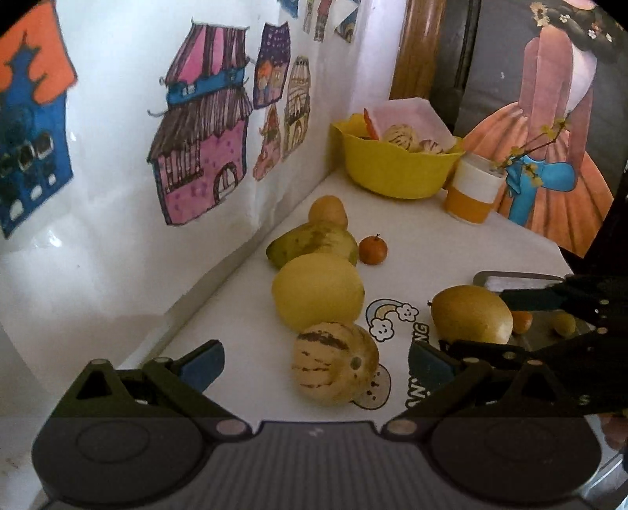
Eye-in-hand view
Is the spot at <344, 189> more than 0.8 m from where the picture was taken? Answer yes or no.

No.

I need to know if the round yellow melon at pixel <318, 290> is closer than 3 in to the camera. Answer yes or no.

No.

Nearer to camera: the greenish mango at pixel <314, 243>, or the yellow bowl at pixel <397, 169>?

greenish mango

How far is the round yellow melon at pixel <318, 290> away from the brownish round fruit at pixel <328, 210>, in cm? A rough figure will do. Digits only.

13

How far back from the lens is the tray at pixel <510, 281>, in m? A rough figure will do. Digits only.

0.29

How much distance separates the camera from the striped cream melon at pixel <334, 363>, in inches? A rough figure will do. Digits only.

6

